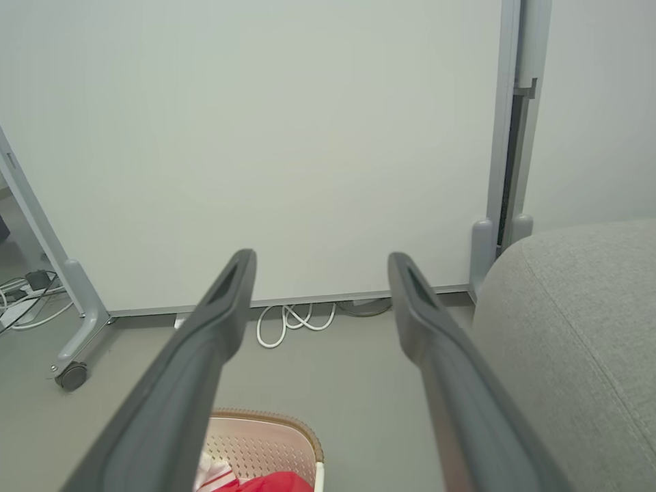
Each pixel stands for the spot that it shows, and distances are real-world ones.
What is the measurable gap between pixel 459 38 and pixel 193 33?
43.9 centimetres

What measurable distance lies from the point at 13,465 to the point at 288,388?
541 mm

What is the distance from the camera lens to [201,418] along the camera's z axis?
69mm

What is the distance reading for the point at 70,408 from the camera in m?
0.702

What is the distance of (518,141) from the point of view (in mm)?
608

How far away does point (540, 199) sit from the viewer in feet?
2.161

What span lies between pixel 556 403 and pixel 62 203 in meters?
0.919

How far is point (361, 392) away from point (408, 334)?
631 millimetres

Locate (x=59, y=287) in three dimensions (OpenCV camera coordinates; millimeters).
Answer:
(-951, 147, 1147)

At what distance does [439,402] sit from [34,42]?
2.731ft

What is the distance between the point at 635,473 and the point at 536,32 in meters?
0.599

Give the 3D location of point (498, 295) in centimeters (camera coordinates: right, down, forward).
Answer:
(21.1, 6.2, 41.3)

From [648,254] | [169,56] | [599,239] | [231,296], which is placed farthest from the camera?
[169,56]

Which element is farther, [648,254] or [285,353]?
[285,353]

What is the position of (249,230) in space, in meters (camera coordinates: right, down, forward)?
(-0.172, -0.033, 0.723)

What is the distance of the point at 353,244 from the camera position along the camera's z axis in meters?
0.725

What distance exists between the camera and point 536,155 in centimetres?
61.7

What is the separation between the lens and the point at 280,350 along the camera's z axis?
0.773 metres

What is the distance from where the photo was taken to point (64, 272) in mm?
787

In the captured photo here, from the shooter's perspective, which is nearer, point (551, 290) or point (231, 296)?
point (231, 296)

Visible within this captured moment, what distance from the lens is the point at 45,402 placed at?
721 millimetres

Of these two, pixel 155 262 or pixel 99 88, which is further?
pixel 155 262

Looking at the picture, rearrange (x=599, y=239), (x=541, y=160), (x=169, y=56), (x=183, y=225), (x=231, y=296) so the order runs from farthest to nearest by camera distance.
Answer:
(x=183, y=225) → (x=541, y=160) → (x=169, y=56) → (x=599, y=239) → (x=231, y=296)
